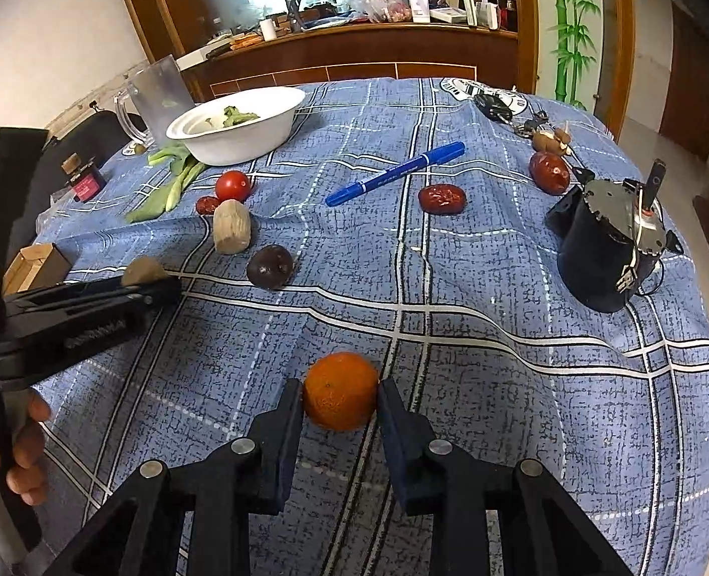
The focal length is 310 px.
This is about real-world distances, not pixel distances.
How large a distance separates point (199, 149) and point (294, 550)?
32.3 cm

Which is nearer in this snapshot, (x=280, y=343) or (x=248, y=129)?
(x=280, y=343)

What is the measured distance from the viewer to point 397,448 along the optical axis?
0.08 meters

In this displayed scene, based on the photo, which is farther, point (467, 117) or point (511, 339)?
point (467, 117)

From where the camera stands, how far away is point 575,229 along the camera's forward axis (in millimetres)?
133

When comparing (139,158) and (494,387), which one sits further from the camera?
(139,158)

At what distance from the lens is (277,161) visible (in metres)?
0.28

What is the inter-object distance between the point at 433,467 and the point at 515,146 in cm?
29.0

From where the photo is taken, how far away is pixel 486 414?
0.376ft

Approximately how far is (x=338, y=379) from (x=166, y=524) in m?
0.08

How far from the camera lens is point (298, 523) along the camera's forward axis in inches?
3.85

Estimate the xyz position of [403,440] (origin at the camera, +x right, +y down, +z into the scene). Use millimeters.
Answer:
(14, 42, 77)

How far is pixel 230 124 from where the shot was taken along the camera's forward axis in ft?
0.92

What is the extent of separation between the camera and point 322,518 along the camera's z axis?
0.10 meters

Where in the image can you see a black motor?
[612, 248]

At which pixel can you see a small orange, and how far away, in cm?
(339, 396), 10.5 cm

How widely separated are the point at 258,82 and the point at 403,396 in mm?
1063

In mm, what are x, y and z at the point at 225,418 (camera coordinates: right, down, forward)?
(-63, 63, 131)

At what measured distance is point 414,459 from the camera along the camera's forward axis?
0.07 meters
